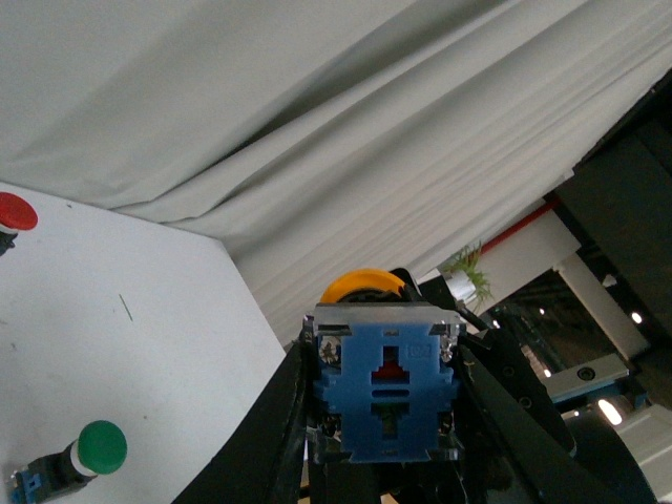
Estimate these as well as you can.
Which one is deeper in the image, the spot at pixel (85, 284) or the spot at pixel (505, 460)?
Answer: the spot at pixel (85, 284)
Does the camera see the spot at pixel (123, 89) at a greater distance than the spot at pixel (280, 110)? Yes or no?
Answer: no
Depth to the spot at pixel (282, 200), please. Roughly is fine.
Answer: 81 cm
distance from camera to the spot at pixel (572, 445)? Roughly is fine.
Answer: 15 cm
